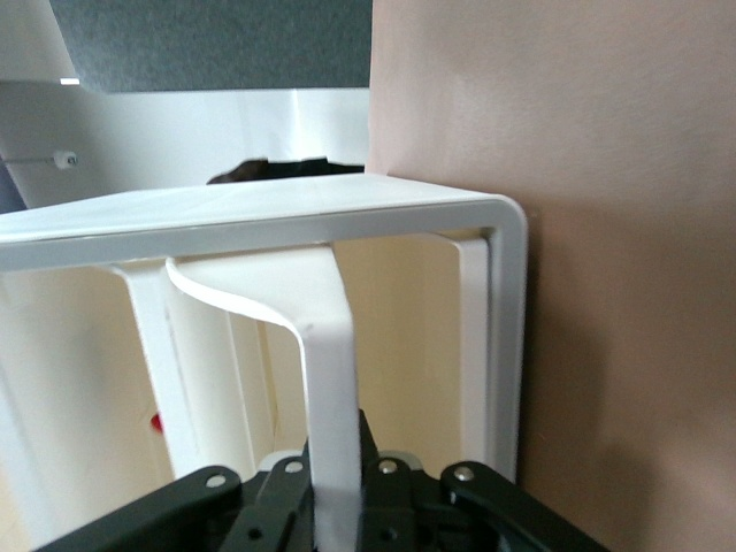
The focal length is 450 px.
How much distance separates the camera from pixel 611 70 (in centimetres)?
13.9

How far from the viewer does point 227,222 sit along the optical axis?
0.545ft

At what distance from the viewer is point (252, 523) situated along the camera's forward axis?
3.56 inches

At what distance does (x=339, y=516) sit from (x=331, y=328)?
0.050 metres

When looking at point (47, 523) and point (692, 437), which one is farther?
point (47, 523)

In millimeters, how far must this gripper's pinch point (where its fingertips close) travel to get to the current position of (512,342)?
87

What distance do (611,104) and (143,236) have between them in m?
0.166

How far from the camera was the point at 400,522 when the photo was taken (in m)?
0.091

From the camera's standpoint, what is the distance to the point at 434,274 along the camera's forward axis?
228 mm

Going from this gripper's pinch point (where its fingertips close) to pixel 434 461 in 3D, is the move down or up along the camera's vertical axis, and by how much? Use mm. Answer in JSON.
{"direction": "down", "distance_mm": 51}

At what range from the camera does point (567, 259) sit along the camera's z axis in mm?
169

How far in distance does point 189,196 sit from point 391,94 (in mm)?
253

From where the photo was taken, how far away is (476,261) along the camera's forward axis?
0.622 ft

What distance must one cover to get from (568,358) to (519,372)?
0.033 meters

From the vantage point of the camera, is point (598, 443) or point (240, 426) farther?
point (240, 426)

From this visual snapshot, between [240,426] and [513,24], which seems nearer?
[513,24]

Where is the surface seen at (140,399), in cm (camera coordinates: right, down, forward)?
(-13.3, 6.8, 25.5)

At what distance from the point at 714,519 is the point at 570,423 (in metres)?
0.062

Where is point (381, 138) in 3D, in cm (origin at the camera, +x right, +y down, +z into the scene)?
(1.1, -16.8, 52.4)

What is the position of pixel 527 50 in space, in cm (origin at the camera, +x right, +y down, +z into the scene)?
(6.6, -9.8, 18.7)

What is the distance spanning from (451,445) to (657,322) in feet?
0.487

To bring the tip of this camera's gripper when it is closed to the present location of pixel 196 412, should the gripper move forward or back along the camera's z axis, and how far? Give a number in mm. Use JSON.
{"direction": "forward", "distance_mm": 31}

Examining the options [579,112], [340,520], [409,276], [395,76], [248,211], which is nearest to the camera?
[340,520]

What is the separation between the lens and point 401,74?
407 millimetres

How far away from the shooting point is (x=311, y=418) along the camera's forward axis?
112 millimetres

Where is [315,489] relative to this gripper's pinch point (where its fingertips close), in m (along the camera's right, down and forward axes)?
(-0.004, -0.008, -0.050)

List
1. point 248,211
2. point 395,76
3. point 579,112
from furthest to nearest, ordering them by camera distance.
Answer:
point 395,76
point 248,211
point 579,112
